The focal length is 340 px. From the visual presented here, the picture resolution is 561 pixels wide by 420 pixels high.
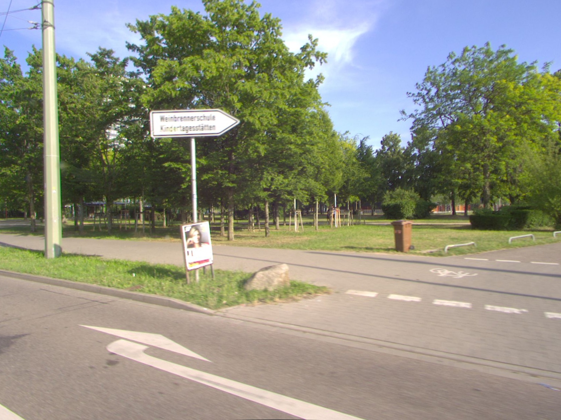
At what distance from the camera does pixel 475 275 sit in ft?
23.5

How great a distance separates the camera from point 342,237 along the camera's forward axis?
54.0 feet

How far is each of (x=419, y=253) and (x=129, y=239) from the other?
41.7ft

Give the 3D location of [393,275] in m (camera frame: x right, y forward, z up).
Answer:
(2.42, 7.38, -1.34)

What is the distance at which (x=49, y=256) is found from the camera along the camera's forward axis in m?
10.8

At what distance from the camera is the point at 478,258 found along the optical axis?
916 cm

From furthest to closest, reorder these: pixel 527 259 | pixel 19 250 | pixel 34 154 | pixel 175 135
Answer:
pixel 34 154, pixel 19 250, pixel 527 259, pixel 175 135

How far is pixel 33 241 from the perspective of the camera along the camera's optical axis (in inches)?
635

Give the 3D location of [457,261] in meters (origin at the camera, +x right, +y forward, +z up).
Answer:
(4.39, 8.61, -1.23)

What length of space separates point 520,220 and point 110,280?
75.1 ft

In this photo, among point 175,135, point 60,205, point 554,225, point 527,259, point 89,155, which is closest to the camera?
point 175,135

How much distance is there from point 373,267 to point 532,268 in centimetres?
337

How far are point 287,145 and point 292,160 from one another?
2.16 metres

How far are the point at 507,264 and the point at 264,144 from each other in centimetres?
926

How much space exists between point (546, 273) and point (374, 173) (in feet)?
76.7

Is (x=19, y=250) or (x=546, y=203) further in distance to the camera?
(x=546, y=203)

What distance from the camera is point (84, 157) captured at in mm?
20933

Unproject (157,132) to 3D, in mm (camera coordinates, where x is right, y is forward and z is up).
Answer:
(-2445, 6812, 1475)

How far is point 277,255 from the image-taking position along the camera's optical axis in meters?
10.4

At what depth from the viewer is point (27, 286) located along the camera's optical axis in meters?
7.55

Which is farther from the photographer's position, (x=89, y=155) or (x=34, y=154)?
(x=34, y=154)

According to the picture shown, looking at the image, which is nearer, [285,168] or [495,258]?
[495,258]

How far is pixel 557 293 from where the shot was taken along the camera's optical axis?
5.70 metres
